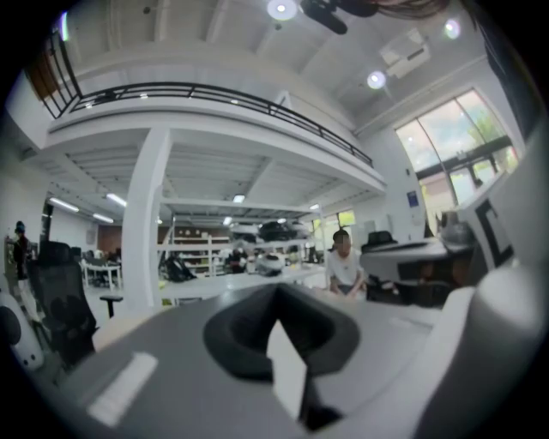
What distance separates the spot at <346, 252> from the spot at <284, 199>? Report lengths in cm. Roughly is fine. 310
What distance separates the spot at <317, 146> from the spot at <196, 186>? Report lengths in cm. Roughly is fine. 271
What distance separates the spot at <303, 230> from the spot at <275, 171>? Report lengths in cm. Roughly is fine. 145
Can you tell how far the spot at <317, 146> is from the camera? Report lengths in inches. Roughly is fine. 73
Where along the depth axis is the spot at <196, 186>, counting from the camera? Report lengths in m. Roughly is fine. 2.72
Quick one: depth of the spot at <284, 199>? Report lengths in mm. 4120
